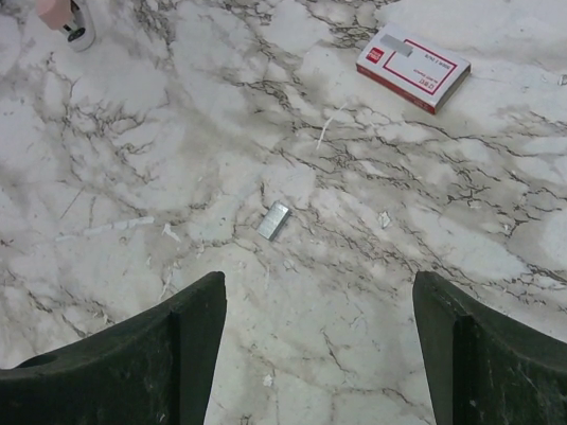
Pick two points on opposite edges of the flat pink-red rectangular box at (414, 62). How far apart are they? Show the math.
Real size ≈ 3.9 cm
Edges: (396, 94), (425, 43)
Apparent size = sqrt((425 - 396)^2 + (94 - 43)^2) = 59 px
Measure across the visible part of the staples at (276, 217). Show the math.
Real size ≈ 2.6 cm
Edges: (263, 237), (284, 205)
Apparent size = sqrt((284 - 263)^2 + (237 - 205)^2) = 38 px
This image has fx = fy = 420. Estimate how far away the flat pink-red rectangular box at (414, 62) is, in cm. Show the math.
Distance = focal length * real size / apparent size = 420 * 3.9 / 59 = 27.8 cm
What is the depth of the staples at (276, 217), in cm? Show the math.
Distance = focal length * real size / apparent size = 420 * 2.6 / 38 = 28.7 cm
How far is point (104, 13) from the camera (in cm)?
38.9
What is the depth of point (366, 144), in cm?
28.3
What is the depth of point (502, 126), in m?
0.263
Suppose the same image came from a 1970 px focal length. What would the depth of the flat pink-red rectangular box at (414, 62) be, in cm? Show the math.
Distance = focal length * real size / apparent size = 1970 * 3.9 / 59 = 130.2 cm
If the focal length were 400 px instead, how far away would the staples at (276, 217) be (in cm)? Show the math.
Distance = focal length * real size / apparent size = 400 * 2.6 / 38 = 27.4 cm
